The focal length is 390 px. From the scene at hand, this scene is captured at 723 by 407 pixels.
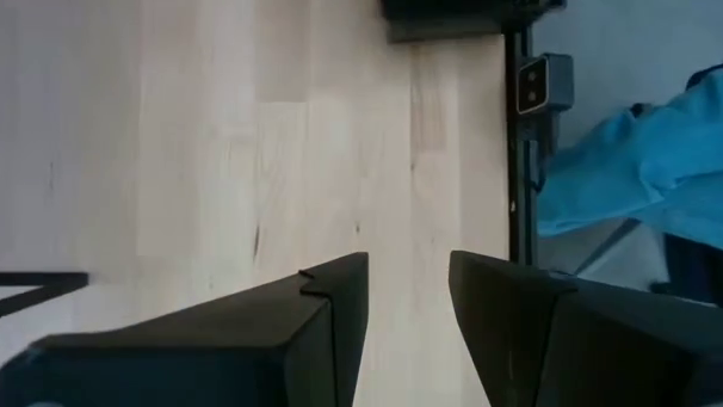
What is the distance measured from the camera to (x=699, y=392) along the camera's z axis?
1.47 inches

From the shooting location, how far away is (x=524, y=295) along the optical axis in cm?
6.8

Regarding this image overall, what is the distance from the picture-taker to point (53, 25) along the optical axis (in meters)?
0.305

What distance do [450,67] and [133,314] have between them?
33.4 centimetres

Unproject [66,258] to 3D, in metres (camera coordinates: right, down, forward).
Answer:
(-0.227, 0.042, 0.299)

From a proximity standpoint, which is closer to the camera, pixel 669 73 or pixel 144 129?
pixel 144 129

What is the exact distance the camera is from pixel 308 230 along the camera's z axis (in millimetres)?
321

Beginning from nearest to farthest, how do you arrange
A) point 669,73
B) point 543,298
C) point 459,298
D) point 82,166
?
1. point 543,298
2. point 459,298
3. point 82,166
4. point 669,73

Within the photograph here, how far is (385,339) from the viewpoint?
322mm

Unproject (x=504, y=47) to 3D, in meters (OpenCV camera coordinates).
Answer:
(0.133, -0.145, 0.355)

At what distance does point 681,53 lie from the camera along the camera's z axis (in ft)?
4.106

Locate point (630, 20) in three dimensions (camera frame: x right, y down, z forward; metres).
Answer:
(0.880, -0.597, 1.232)

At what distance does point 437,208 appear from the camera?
33.6 centimetres

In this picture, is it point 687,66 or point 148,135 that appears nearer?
point 148,135

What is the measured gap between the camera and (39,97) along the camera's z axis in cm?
30.2

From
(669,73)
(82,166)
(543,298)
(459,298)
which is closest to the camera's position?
(543,298)

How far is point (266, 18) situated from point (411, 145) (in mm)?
162

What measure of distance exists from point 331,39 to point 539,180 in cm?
22.3

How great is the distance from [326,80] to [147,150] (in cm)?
15.5

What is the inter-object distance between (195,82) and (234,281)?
0.164 meters

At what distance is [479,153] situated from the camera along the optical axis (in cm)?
34.4

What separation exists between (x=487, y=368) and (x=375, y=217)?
24.9 cm

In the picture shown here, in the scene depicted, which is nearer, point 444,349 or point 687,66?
point 444,349
